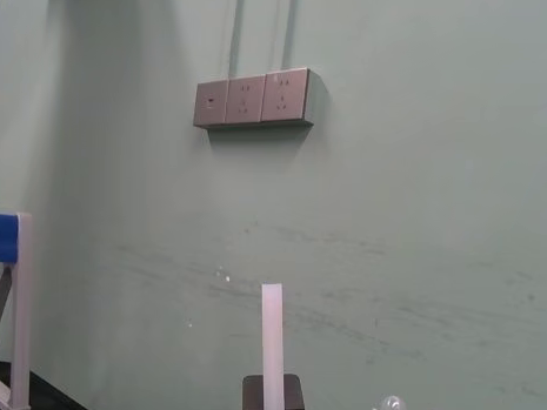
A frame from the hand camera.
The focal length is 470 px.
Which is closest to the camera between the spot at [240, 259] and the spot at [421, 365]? Going with the spot at [421, 365].
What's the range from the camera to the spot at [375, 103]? 74.5 cm from the camera.
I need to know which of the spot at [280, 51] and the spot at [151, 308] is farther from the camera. The spot at [151, 308] is farther.
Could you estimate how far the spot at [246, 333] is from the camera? About 84.2 cm from the camera.
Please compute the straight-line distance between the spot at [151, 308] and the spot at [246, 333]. Close to 27.9 cm.
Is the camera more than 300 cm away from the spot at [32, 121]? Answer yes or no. No.
